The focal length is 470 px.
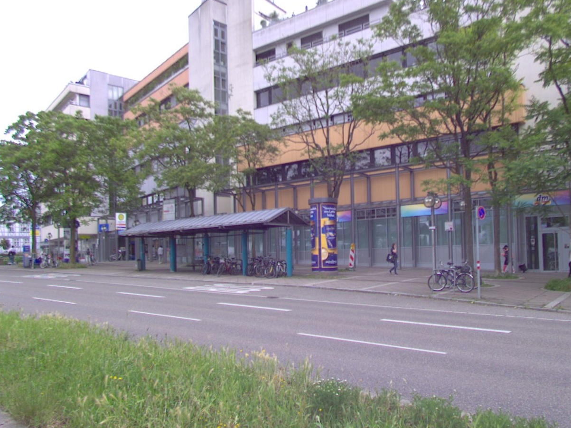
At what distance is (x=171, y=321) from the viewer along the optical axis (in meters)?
11.1

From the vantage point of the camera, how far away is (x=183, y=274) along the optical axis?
102 feet

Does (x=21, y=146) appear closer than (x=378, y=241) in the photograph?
No

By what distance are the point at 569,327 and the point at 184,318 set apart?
8.69m

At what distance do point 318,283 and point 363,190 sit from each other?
1287cm

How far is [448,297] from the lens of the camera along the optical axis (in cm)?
1555

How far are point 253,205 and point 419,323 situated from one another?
23.6 m

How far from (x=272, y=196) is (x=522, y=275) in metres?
20.7

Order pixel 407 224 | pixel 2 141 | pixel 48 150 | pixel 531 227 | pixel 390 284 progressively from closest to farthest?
pixel 390 284, pixel 531 227, pixel 407 224, pixel 48 150, pixel 2 141

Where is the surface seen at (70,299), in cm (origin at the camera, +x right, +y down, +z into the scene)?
(-729, 288, 1672)

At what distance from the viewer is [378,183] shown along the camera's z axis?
3305 cm

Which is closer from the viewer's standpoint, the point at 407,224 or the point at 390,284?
the point at 390,284

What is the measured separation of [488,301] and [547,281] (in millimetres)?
8533

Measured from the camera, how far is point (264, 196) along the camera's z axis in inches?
1559

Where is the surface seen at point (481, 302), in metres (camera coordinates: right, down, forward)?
(6.14, 2.69, 14.23)

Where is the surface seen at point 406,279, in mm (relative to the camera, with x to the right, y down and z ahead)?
(6084, 3198, 23148)

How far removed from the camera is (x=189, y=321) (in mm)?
10949

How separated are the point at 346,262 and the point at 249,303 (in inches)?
780

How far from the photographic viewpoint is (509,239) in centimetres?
2476

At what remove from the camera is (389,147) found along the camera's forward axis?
3287cm

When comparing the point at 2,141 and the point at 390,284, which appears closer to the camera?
the point at 390,284

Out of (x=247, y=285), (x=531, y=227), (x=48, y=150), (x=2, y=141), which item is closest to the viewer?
(x=247, y=285)

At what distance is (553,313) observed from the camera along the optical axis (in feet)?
39.5
